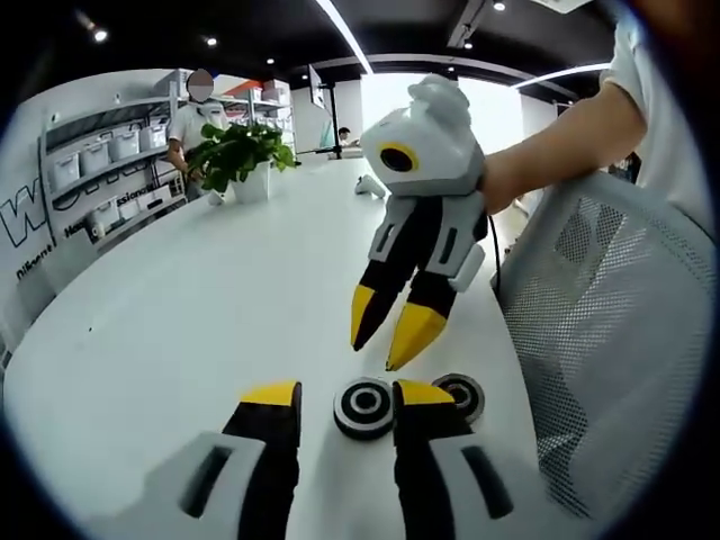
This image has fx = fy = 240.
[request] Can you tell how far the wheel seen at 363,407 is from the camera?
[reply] roughly 13.2 cm
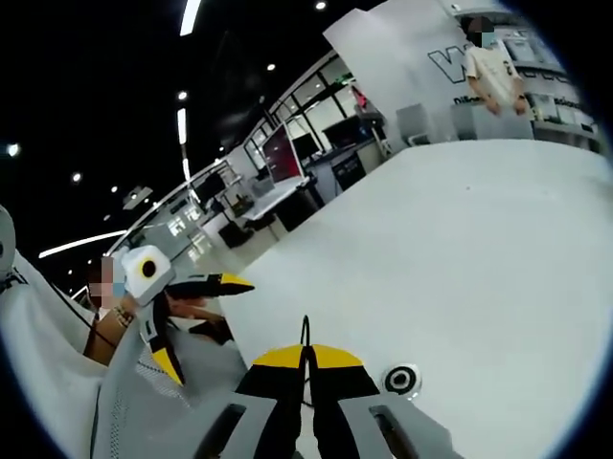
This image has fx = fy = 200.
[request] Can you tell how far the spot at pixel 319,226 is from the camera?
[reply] roughly 60.8 cm
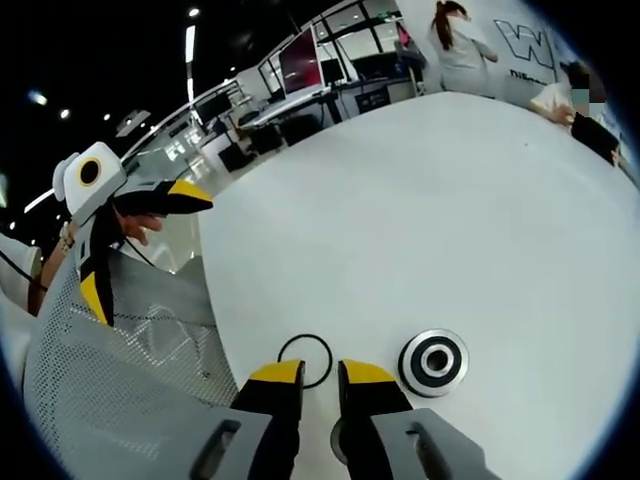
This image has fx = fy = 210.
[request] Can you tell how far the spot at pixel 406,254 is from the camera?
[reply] roughly 17.6 cm
